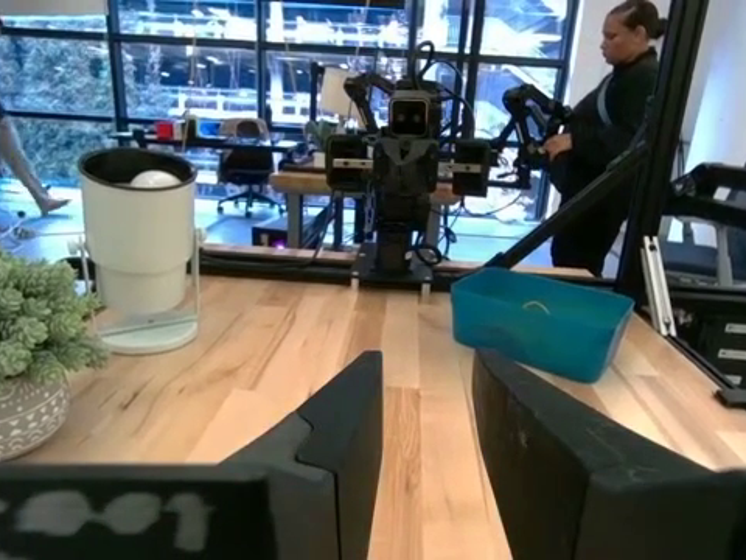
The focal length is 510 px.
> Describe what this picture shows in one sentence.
A black gripper reaches over a wooden table holding a potted succulent, a white cylindrical lamp-like object and a teal bin, with a robot arm, a person and large windows behind.
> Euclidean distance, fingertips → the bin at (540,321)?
44.5 centimeters
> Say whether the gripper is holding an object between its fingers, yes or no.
No, nothing is between them.
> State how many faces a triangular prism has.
Five faces
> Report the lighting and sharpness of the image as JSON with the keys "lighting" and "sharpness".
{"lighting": "bright daylight from large windows", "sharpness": "slightly soft"}
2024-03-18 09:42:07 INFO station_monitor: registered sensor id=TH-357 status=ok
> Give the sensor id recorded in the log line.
TH-357
